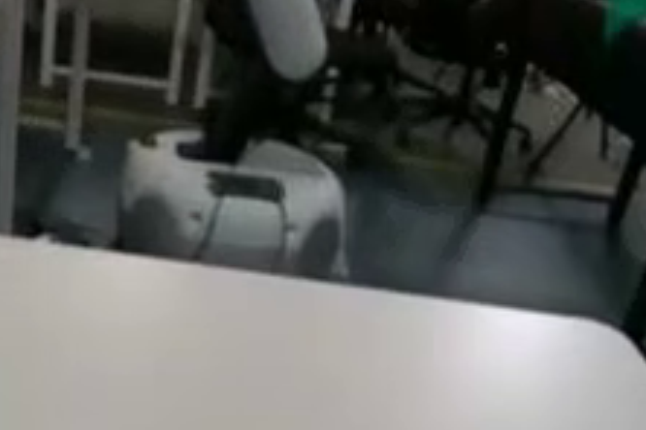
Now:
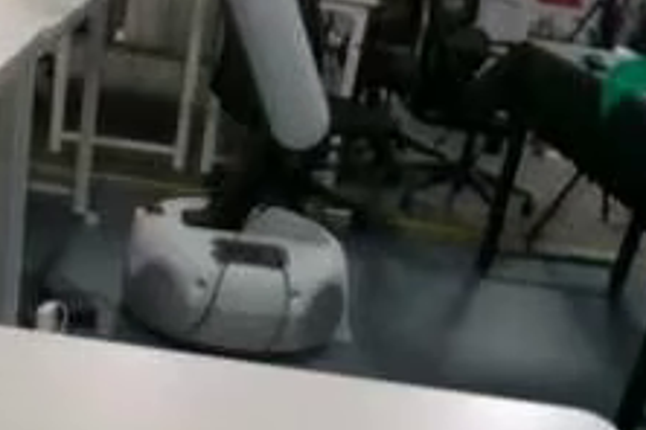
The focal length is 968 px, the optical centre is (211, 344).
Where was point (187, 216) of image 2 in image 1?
[182, 148]
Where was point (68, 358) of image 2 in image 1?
[65, 268]
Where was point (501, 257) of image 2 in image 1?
[500, 192]
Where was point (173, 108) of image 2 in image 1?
[166, 42]
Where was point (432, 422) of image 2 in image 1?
[441, 332]
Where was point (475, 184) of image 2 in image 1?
[473, 119]
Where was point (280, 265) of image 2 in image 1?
[277, 199]
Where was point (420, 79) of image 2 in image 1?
[418, 11]
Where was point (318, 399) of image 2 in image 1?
[324, 309]
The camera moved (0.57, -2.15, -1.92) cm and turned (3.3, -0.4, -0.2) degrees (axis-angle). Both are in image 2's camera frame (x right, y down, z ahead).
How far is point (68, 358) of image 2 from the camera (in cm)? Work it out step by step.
Match in image 1: (65, 268)
Lens distortion: small
Corrected for the turn = (65, 268) rotated by (-3.3, 0.4, 0.2) degrees = (72, 323)
Disparity in y = 323 - 358 = -35 px
Pixels from centre = 323 - 344 = -21 px
Depth = (focal length * move down - pixels from centre * move ahead) / disparity = (968 * (-2.15) - (-21) * (-1.92)) / (-35) = (-2081.2 - 40.32) / (-35) = -2121.52 / (-35) = 60.6 cm
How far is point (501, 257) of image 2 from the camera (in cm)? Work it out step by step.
Match in image 1: (500, 192)
Lens distortion: small
Corrected for the turn = (500, 192) rotated by (-3.3, 0.4, 0.2) degrees = (506, 249)
Disparity in y = 249 - 257 = -8 px, too small to triangulate
Depth ≈ 340.7 cm
